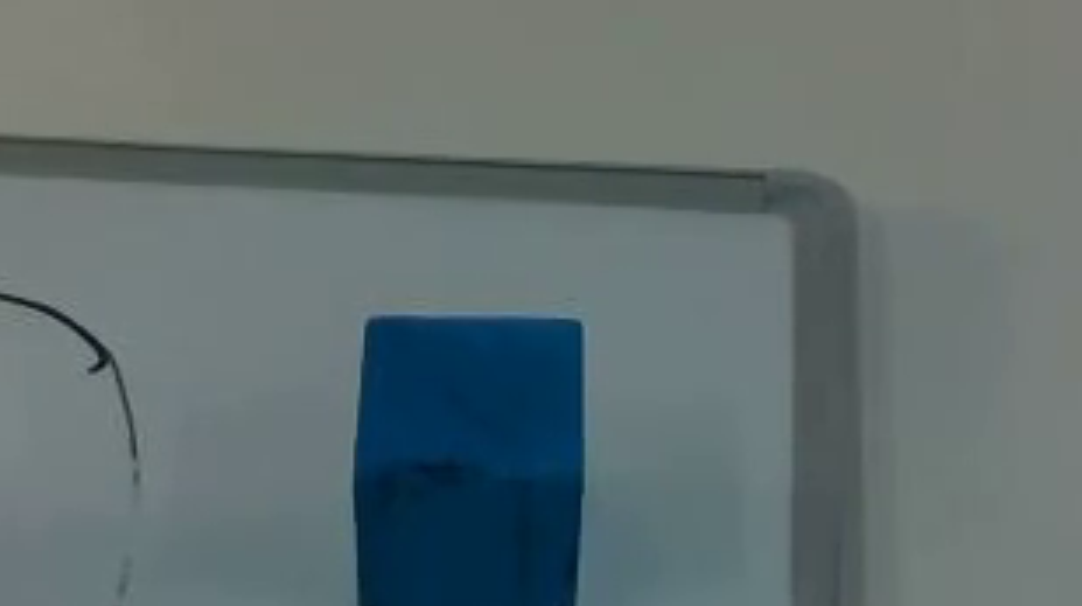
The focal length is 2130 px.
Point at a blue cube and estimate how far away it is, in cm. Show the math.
Location: (467, 471)
Endpoints: (355, 474), (583, 474)
Apparent size = 583 - 355 = 228 px
Actual size ≈ 4.8 cm
Depth = focal length × actual size / apparent size = 2130 × 4.8 / 228 = 44.8 cm
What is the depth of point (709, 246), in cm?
57.1
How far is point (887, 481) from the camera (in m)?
0.516
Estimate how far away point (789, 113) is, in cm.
61.3
